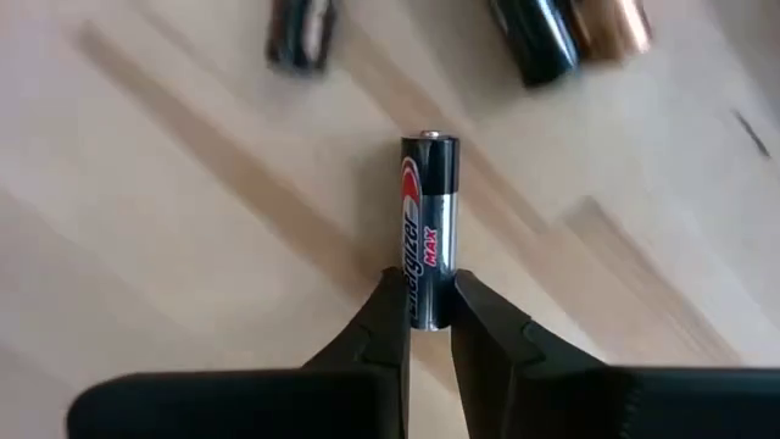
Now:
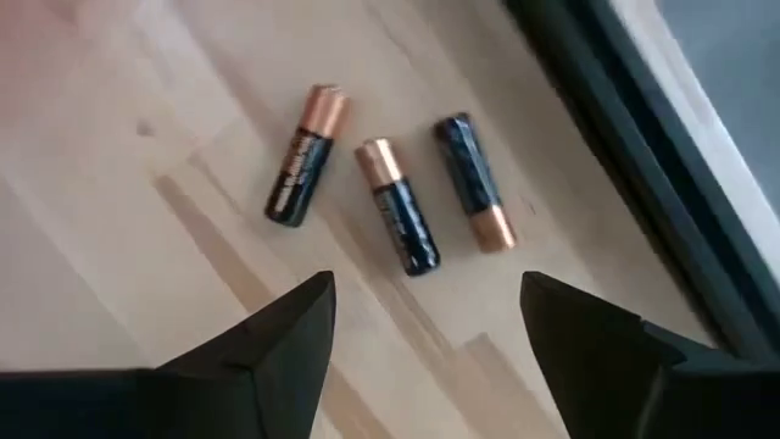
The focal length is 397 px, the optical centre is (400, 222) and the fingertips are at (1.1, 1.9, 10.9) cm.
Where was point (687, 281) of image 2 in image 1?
out of view
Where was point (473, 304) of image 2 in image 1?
[574, 155]
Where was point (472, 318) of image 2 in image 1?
[572, 178]
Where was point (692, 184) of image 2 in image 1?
out of view
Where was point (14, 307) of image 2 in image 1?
out of view
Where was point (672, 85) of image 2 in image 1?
out of view
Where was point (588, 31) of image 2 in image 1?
out of view
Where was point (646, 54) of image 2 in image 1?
out of view
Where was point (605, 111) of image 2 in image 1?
out of view
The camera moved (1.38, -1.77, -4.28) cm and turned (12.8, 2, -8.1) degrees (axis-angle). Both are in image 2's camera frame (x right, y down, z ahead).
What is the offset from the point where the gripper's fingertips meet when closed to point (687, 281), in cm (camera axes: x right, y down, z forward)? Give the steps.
In image 1: out of view, so can't triangulate
Estimated depth ≈ 14.3 cm
Right of the camera ≈ 10.5 cm
Down from the camera ≈ 2.1 cm
From the fingertips = (right, down, depth) − fingertips = (10.5, 2.1, 14.3) − (1.1, 1.9, 10.9) = (9.4, 0.2, 3.4) cm
Between the fingers? no
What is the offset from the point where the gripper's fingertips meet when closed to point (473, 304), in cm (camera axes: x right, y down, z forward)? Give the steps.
In image 1: (574, 155)
Lens distortion: small
With the camera's turn undone = (574, 155) rotated by (-12.8, -2, 8.1) degrees = (558, 268)
Parallax in x = 558 − 473 = 85 px
Pixels from centre = 558 − 400 = 158 px
Depth = (focal length × move right − pixels from centre × move ahead) / parallax = (397 × 1.38 − 158 × (-4.28)) / 85 = (547.86 − (-676.24)) / 85 = 1224.1 / 85 = 14.4 cm
Right of the camera = (x − centre x) × depth / focal length = (473 − 400) × 14.4 / 397 = 2.6 cm
Down from the camera = (y − centre y) × depth / focal length = (304 − 222) × 14.4 / 397 = 3.0 cm
From the fingertips = (right, down, depth) − fingertips = (2.6, 3.0, 14.4) − (1.1, 1.9, 10.9) = (1.5, 1.1, 3.5) cm
Between the fingers? no
